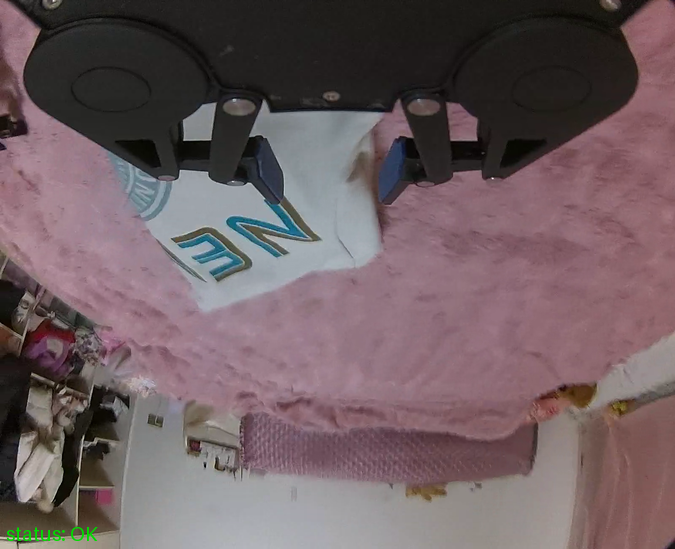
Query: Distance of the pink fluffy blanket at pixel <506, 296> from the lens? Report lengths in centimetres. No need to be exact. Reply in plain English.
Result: The pink fluffy blanket at pixel <506, 296> sits about 43 cm away.
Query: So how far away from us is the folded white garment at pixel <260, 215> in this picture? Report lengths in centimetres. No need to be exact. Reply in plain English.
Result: Approximately 30 cm.
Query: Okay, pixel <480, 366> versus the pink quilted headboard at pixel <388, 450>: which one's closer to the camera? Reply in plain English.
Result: Pixel <480, 366> is in front.
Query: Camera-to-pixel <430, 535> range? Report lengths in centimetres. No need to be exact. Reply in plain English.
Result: Around 157 cm.
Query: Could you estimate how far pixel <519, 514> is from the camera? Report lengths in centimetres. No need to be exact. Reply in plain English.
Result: Close to 145 cm.
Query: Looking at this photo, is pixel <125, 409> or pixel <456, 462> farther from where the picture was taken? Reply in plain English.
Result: Pixel <125, 409>.
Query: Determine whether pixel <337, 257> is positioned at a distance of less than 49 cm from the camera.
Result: yes
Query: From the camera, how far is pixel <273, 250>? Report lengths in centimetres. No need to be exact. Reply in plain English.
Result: I'd say 34 cm.
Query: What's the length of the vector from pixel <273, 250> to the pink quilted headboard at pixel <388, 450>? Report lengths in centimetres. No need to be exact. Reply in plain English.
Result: It's about 184 cm.
